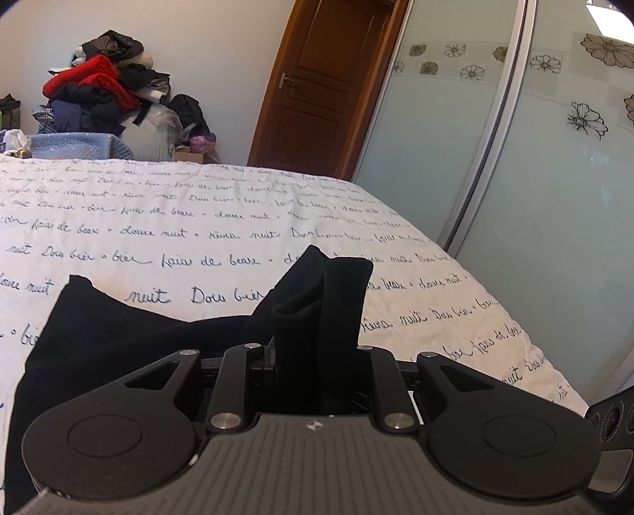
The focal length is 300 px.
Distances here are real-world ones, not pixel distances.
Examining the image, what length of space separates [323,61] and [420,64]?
55.11 inches

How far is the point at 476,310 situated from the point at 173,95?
2459 millimetres

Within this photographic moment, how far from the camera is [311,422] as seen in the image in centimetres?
6.1

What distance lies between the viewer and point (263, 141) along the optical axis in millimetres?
2317

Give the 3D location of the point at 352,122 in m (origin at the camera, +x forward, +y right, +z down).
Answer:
(2.478, 0.346, -1.322)

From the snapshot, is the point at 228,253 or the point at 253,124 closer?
the point at 228,253

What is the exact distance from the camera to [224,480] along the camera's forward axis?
0.137 ft

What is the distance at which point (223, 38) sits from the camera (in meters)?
1.730

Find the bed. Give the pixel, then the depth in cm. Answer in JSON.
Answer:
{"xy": [198, 222], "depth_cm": 40.4}

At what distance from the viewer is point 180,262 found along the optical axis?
31.3 centimetres

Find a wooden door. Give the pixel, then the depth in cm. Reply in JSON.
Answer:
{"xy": [317, 87], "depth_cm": 220.6}

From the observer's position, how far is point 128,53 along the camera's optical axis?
4.100 ft

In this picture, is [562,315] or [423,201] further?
[423,201]

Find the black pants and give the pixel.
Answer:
(119, 337)

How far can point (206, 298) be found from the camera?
0.277 meters

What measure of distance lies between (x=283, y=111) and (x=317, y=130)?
0.365 m

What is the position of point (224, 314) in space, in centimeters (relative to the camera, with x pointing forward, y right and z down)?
(26.6, -8.5, 4.5)

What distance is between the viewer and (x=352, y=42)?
2044 mm

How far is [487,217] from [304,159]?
2.031 meters

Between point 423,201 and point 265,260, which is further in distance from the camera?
point 423,201
